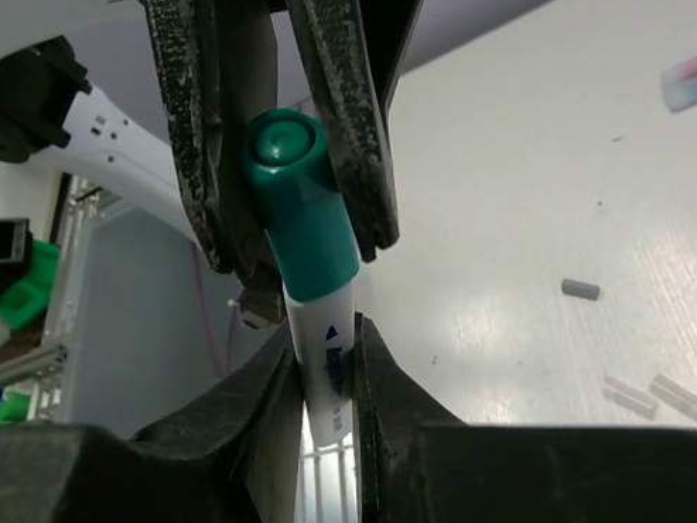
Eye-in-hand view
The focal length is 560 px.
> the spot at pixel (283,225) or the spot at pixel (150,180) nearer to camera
The spot at pixel (283,225).
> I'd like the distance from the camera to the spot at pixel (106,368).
815 mm.
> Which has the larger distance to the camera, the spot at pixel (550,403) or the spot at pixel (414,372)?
The spot at pixel (414,372).
